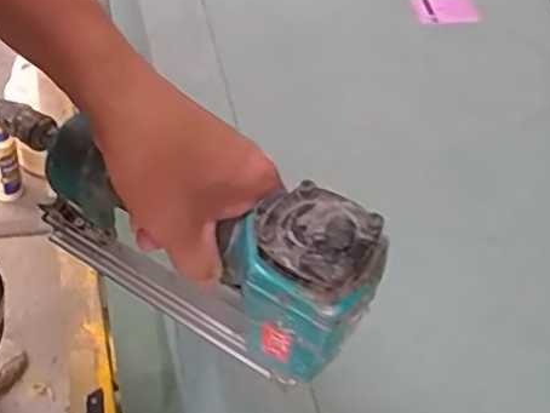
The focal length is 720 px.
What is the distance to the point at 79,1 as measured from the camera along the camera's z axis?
33.2cm

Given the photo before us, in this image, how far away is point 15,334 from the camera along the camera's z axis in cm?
120.1

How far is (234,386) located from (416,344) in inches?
5.32

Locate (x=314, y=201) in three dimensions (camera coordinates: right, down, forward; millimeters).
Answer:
(17, -2, 361)

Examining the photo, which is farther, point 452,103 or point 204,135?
point 452,103

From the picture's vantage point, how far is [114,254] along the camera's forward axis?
1.571ft

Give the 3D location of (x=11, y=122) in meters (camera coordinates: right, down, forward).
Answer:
(-0.165, -0.053, 0.433)

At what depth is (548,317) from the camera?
58.1 centimetres

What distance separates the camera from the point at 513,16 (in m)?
0.79

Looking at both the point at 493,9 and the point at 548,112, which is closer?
the point at 548,112

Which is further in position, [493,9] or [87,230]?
[493,9]

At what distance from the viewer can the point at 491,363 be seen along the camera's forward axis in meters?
0.54

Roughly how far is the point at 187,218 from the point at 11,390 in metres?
0.98

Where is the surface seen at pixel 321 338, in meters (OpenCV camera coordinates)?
(0.021, 0.063, 0.353)

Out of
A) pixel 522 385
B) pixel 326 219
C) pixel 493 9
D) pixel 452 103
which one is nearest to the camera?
pixel 326 219

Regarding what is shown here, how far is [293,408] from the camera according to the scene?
0.49m

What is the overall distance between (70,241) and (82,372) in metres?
0.21

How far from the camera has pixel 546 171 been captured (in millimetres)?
667

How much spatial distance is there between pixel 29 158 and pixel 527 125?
1.04 metres

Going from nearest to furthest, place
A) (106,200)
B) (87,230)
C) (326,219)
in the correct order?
1. (326,219)
2. (106,200)
3. (87,230)

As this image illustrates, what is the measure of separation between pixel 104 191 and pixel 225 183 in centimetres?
8.8

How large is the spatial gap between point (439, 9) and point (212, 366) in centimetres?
45.4

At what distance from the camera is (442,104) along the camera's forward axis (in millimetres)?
699
